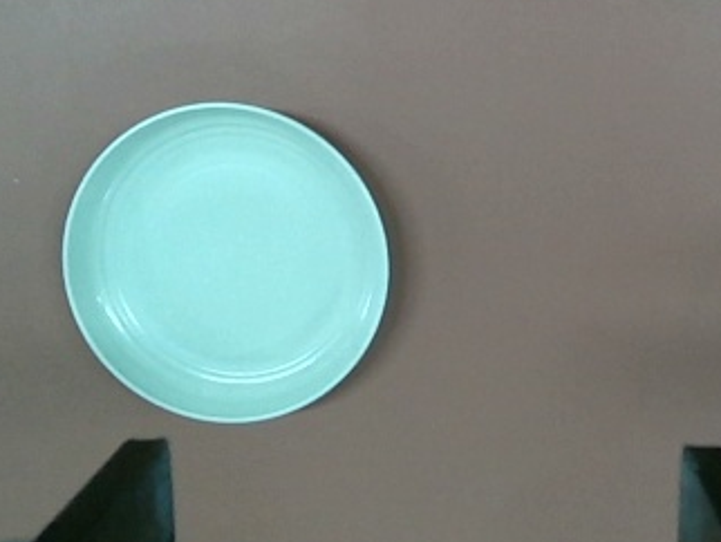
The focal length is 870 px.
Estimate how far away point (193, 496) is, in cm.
56.8
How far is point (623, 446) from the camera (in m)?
0.561
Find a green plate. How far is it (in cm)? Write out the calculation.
Pixel: (225, 240)
Endpoints: (63, 263), (388, 263)
Size in the image = 388 − 63 = 325 px
Actual size ≈ 19.9 cm
Depth = focal length × actual size ÷ size in the image = 870 × 19.9 ÷ 325 = 53.3 cm
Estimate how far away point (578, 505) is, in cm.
56.6
